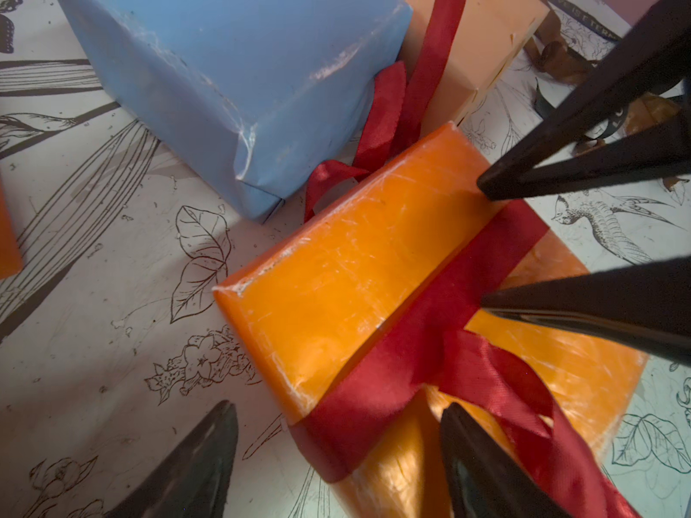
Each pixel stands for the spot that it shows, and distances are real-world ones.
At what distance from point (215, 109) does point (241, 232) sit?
0.258ft

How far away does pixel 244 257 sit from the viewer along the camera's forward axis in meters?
0.18

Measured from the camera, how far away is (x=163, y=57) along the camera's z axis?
0.12 metres

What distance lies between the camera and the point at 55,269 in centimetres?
15.2

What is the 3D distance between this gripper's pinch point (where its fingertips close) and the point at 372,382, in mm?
15

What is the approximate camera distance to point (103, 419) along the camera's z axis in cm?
13.9

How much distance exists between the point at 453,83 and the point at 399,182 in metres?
0.11

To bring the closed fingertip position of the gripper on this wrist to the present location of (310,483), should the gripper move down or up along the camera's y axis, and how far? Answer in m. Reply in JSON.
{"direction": "down", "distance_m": 0.059}

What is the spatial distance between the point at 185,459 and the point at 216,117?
110mm

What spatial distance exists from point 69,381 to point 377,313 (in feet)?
0.51

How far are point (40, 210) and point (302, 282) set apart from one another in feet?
0.55

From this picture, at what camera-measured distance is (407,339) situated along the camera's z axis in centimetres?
10.3

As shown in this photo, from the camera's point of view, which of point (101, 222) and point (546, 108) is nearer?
point (101, 222)

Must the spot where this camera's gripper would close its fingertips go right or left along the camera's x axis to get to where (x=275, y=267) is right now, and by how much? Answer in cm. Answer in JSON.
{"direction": "left", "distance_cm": 2.3}

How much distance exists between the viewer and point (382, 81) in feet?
0.54

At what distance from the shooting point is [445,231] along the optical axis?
120mm

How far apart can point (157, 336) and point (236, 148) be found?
0.10 metres

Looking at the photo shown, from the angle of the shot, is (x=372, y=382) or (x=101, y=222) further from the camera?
(x=101, y=222)

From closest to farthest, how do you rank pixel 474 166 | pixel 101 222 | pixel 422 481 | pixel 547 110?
pixel 422 481, pixel 474 166, pixel 101 222, pixel 547 110

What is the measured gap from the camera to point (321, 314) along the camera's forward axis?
9.9cm

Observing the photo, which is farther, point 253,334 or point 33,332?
point 33,332

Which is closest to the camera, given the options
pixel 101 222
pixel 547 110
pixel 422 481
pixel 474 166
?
pixel 422 481

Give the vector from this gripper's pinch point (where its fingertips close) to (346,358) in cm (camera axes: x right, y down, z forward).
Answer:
(0.2, -1.8, 0.1)

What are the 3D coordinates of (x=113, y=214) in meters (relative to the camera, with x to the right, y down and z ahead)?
(-0.135, -0.024, 0.167)

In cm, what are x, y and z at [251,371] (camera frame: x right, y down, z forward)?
(-5.2, 5.8, 16.0)

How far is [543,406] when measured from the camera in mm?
90

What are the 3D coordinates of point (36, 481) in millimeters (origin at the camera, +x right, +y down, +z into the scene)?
(-136, 92, 127)
